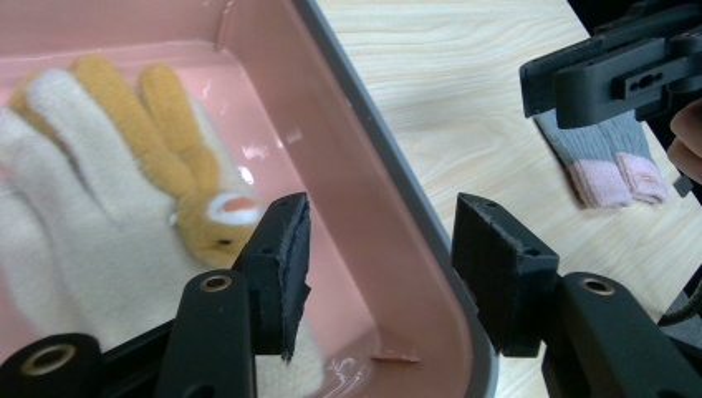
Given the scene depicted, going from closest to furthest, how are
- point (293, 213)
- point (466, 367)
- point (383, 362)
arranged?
point (293, 213) < point (466, 367) < point (383, 362)

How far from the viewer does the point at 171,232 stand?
0.513 feet

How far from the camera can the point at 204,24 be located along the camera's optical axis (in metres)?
0.233

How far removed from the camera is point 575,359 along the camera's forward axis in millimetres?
62

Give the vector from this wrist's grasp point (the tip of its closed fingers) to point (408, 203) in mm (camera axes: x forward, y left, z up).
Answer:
(57, -17, 6)

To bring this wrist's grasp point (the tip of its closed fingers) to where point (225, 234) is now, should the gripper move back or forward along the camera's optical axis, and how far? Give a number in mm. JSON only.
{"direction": "forward", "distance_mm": 44}

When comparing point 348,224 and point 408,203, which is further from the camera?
point 348,224

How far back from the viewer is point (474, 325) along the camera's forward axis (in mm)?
162

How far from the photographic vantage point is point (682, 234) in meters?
0.443

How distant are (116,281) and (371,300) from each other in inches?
5.35

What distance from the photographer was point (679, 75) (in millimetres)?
135

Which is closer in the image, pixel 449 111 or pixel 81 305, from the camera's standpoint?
pixel 81 305

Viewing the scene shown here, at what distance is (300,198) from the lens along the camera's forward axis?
0.101 meters

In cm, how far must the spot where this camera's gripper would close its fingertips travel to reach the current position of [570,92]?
9.2

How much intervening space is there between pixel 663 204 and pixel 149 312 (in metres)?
0.564

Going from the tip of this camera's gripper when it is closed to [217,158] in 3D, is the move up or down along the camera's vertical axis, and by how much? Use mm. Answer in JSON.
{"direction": "up", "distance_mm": 30}

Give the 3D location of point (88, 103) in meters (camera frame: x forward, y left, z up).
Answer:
(0.173, 0.128, 0.047)

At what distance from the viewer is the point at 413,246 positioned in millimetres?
176

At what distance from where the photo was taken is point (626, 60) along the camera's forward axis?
134 mm

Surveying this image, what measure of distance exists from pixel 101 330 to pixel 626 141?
53.8 centimetres

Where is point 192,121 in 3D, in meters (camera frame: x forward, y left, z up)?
(0.202, 0.089, 0.044)

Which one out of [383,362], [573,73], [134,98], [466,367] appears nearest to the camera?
[573,73]

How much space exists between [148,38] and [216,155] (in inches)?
3.76

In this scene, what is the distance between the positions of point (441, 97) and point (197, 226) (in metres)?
0.262

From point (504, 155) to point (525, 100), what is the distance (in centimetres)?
19.7

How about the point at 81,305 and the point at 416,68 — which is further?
the point at 416,68

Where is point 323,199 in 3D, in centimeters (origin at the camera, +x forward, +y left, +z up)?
(22.7, 1.7, 0.0)
